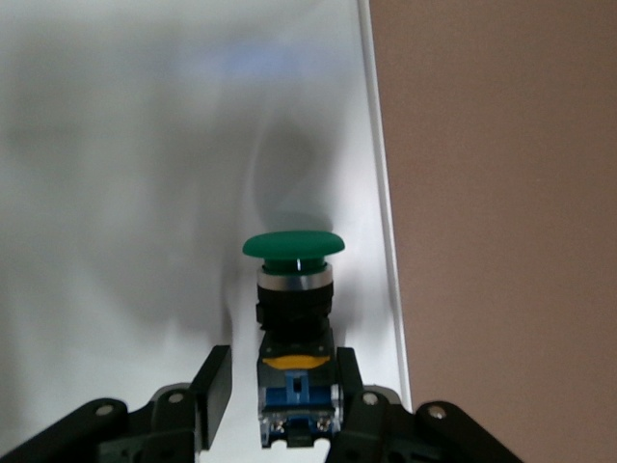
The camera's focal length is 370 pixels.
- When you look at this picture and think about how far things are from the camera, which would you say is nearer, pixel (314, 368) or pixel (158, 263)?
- Looks like pixel (314, 368).
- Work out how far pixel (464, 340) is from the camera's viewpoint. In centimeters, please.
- Pixel (464, 340) sits about 18.3 cm away.
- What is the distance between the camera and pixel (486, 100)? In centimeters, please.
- I'd say 16.7 cm.
